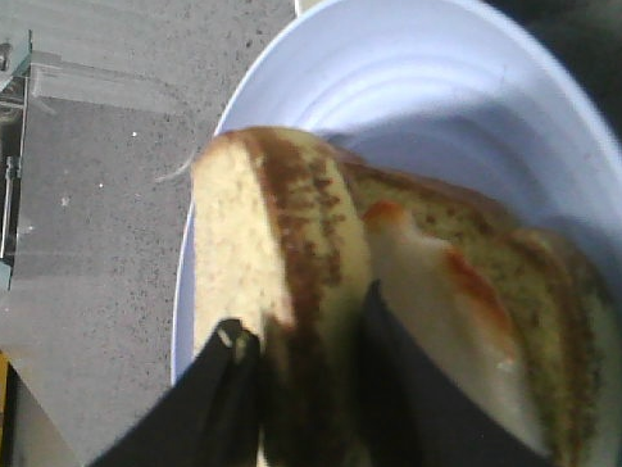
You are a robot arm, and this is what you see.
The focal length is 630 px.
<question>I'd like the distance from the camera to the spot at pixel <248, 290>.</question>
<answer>10.9 cm</answer>
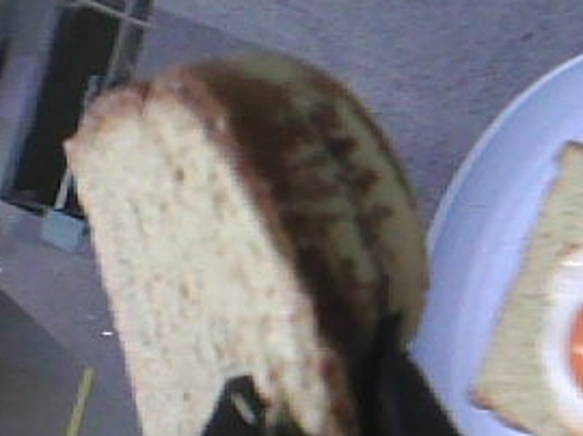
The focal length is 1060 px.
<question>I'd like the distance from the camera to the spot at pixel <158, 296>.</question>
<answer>13.4 cm</answer>
